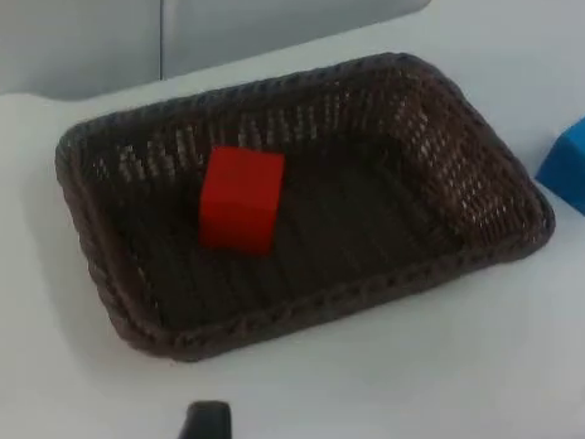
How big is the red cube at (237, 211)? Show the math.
Actual size ~ 6.6 cm
Endpoints: (232, 247), (248, 149)
Apparent size = sqrt((248 - 232)**2 + (247 - 149)**2) = 99 px
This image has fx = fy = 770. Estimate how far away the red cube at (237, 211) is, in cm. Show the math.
Distance = focal length * actual size / apparent size = 770 * 6.6 / 99 = 51.3 cm
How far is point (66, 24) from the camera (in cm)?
60.0
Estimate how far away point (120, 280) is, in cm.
44.7
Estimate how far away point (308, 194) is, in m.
0.564
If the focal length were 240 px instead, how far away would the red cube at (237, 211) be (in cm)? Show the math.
Distance = focal length * actual size / apparent size = 240 * 6.6 / 99 = 16.0 cm
